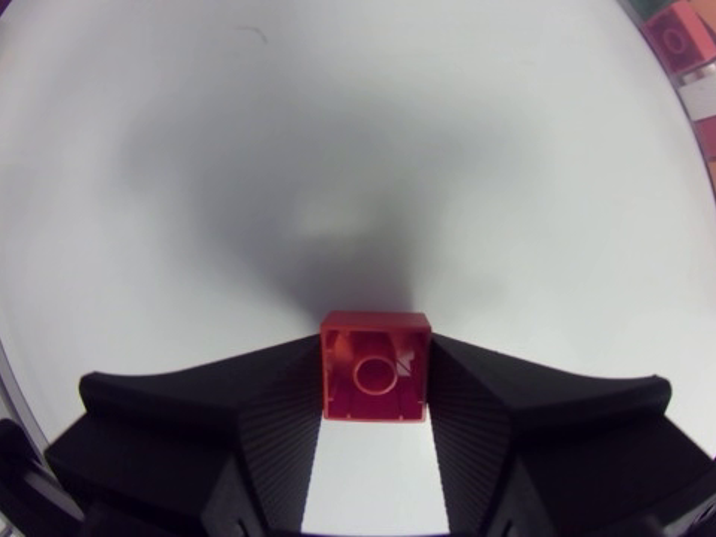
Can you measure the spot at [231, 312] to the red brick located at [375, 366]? 6.5 cm
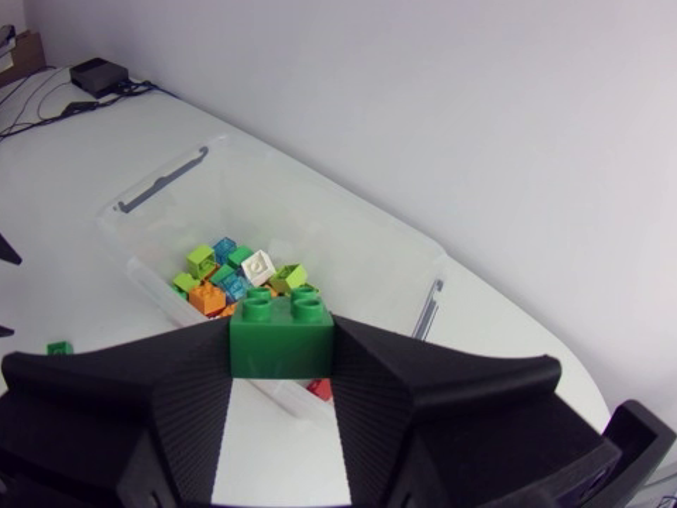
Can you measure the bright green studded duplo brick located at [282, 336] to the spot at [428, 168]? 46.0 cm
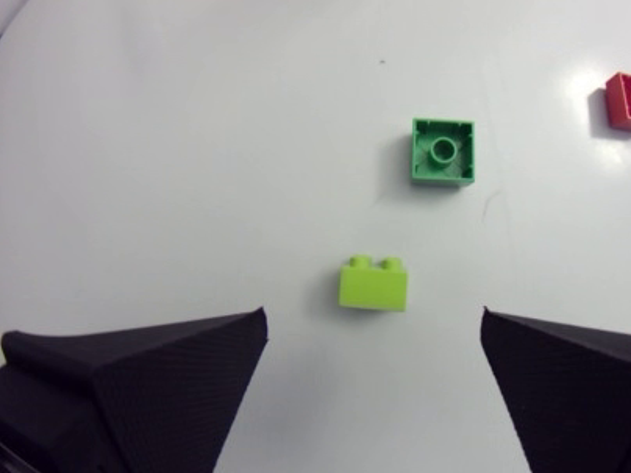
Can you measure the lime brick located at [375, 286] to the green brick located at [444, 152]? 7.8 cm
